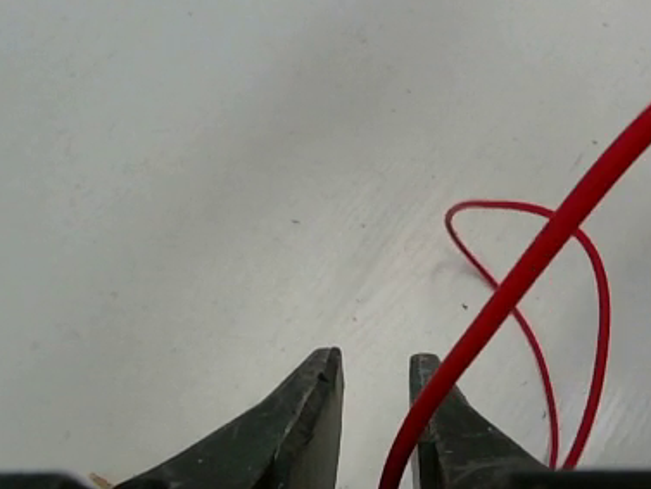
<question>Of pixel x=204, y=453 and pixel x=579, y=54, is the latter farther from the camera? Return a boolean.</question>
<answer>true</answer>
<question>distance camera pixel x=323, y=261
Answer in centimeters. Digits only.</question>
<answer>32.4</answer>
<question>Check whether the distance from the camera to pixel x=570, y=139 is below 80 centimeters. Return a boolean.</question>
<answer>true</answer>
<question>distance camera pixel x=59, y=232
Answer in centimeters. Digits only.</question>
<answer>33.6</answer>
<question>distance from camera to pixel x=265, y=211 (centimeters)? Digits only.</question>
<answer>33.5</answer>
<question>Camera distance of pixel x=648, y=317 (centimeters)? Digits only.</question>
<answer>30.7</answer>
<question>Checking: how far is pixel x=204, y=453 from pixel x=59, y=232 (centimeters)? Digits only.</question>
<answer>27.1</answer>
